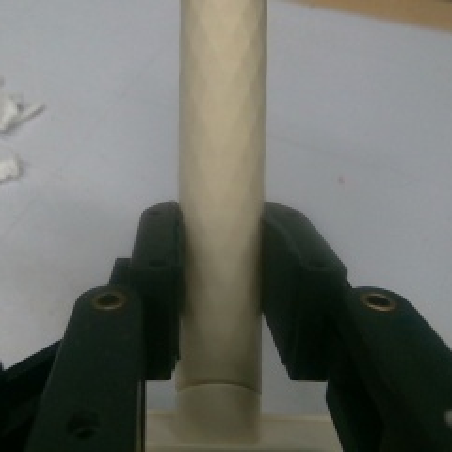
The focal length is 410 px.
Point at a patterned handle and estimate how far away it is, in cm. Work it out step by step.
Pixel: (221, 170)
Edges: (183, 221), (260, 222)
Span in pixels = sqrt((260 - 183)^2 + (222 - 221)^2) = 77 px
True span: about 1.8 cm
Distance from the camera = focal length * true span / span in pixels = 410 * 1.8 / 77 = 9.6 cm
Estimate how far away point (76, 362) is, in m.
0.059
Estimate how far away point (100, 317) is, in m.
0.068
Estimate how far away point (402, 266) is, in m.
0.183
